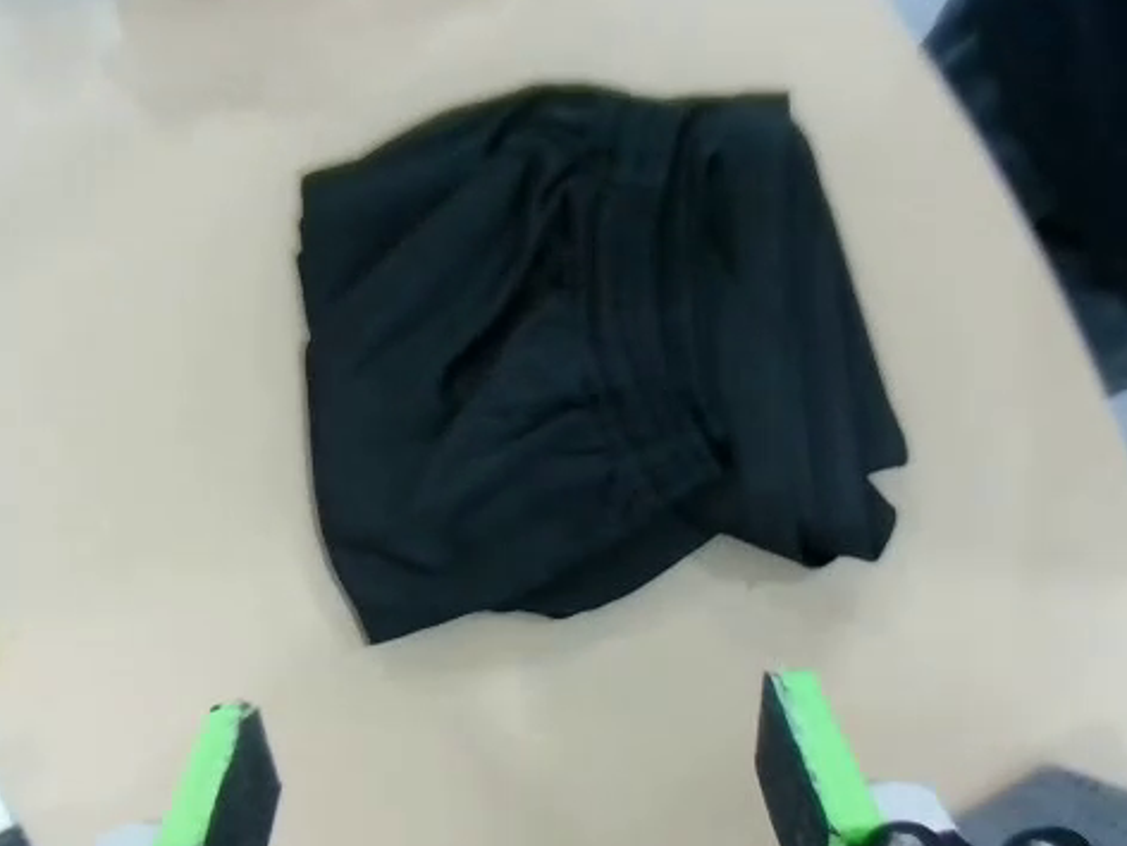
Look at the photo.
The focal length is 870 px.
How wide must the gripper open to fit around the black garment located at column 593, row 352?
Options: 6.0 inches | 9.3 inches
9.3 inches
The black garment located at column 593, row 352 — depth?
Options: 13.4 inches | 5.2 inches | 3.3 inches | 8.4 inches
13.4 inches
